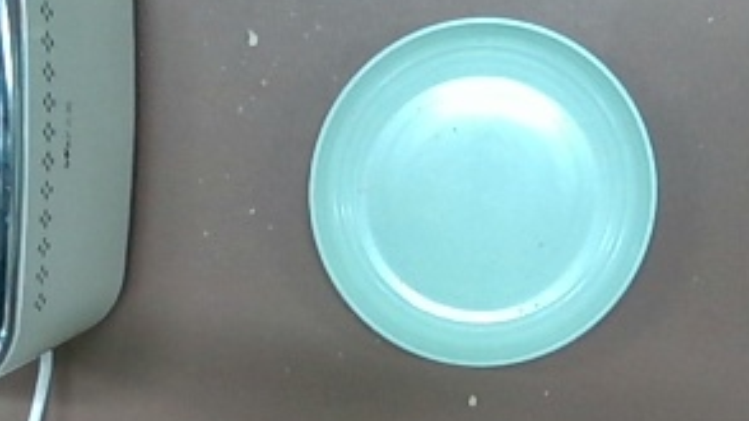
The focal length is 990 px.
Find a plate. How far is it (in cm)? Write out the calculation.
Position in the image: (480, 177)
Edges: (309, 192), (656, 192)
Size in the image = 656 - 309 = 347 px
Physical size ~ 19.9 cm
Distance from the camera = focal length * physical size / size in the image = 990 * 19.9 / 347 = 56.8 cm
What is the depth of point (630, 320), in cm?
60.3
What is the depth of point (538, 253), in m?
0.59
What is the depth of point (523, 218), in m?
0.59
